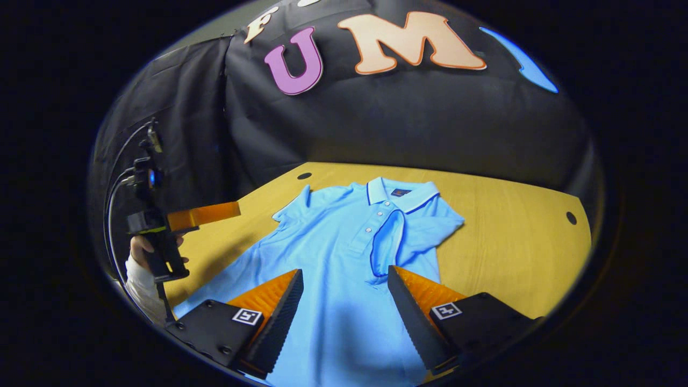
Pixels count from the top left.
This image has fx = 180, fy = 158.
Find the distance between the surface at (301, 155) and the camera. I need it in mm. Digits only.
676
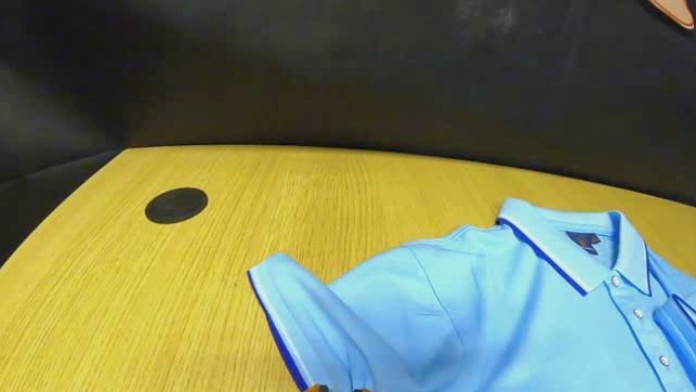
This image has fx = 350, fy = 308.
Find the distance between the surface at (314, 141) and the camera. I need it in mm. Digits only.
387
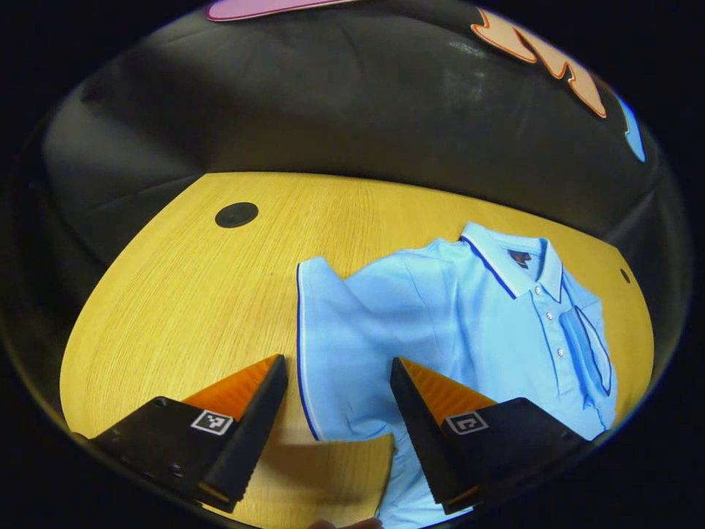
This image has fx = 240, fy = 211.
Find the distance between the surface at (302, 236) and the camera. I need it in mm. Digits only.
234
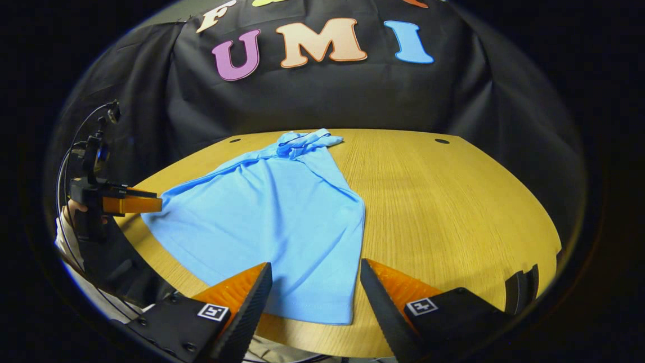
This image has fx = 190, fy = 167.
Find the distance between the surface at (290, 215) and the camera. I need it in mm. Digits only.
226
